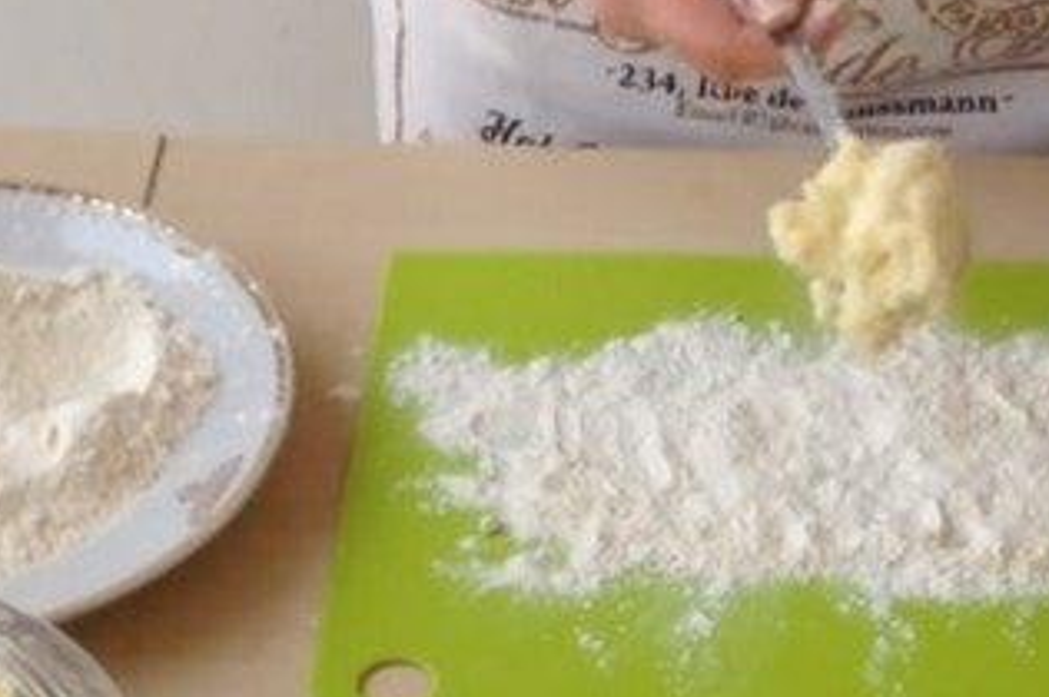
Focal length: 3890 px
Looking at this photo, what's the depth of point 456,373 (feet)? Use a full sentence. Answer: Seen from the camera, point 456,373 lies at a depth of 4.1 ft.
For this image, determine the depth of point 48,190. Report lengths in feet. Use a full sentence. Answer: In this image, the depth of point 48,190 is roughly 4.2 ft.
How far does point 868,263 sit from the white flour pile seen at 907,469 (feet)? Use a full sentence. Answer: Going straight from the white flour pile seen at 907,469 to point 868,263 covers 0.2 ft.
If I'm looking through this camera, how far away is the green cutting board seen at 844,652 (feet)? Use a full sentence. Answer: Seen from the camera, the green cutting board seen at 844,652 lies at a depth of 3.8 ft.
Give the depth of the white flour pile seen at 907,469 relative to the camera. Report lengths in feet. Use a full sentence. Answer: Relative to the camera, the white flour pile seen at 907,469 sits at a depth of 4.0 ft.
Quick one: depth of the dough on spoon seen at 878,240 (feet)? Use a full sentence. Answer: The dough on spoon seen at 878,240 sits 4.0 ft from the camera.
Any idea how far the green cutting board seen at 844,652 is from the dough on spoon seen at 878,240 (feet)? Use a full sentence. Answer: Taking depth into account, the green cutting board seen at 844,652 and the dough on spoon seen at 878,240 are 0.4 ft apart.
